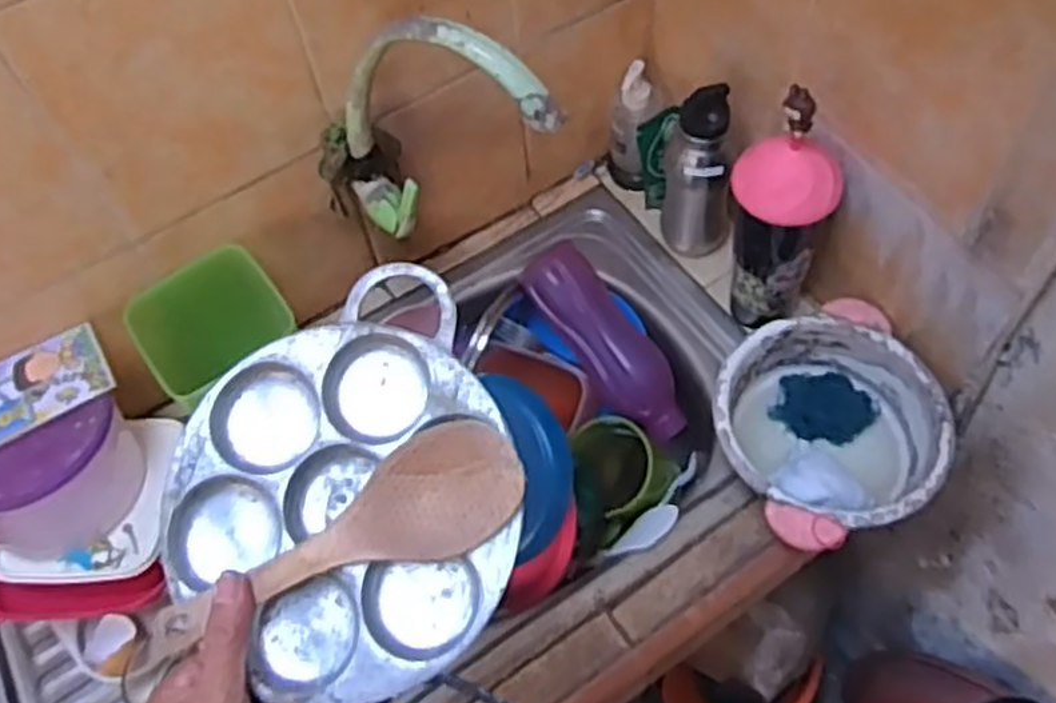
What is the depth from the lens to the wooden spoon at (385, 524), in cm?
46.8
